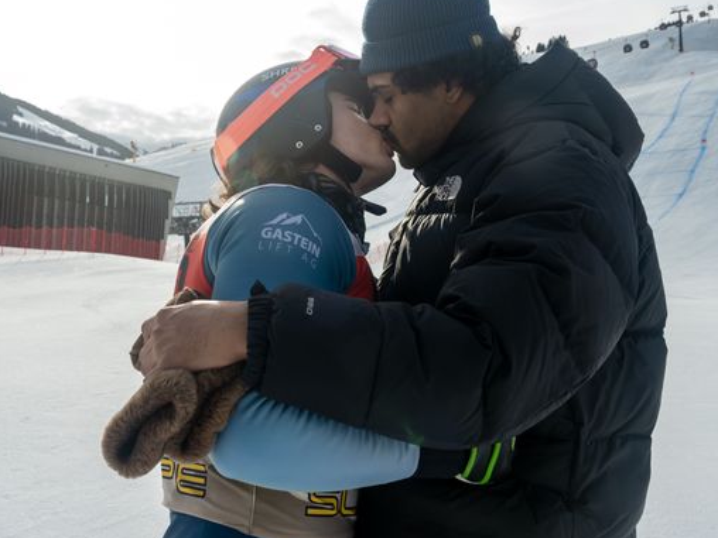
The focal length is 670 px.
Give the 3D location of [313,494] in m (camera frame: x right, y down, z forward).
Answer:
(-0.10, 0.50, 1.47)

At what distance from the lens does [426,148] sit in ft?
5.14

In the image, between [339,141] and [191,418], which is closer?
[191,418]

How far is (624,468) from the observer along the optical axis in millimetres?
1360

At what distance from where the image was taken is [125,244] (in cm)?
3733

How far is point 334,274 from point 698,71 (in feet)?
251

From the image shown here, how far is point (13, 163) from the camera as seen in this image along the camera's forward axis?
33.1m

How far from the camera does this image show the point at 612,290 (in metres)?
1.09

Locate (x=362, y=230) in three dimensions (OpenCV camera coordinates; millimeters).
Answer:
(8, -112, 1947)

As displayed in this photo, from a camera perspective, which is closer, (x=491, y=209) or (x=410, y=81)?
(x=491, y=209)

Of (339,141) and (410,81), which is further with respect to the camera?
(339,141)

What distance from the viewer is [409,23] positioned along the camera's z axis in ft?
4.78

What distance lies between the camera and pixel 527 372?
3.29ft

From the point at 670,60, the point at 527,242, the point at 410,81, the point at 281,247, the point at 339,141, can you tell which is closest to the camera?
the point at 527,242

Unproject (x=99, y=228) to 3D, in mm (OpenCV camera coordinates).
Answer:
(-14903, -2360, 37224)

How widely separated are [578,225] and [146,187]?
40872mm

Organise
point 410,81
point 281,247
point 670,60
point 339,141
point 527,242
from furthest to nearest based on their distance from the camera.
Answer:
point 670,60, point 339,141, point 410,81, point 281,247, point 527,242

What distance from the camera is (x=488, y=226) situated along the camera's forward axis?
1127 millimetres

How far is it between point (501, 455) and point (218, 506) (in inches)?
24.2

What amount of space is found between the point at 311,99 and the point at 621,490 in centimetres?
125

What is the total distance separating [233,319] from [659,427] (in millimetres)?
5841

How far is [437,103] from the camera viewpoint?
1512 mm

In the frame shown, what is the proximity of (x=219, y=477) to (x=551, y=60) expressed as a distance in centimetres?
116
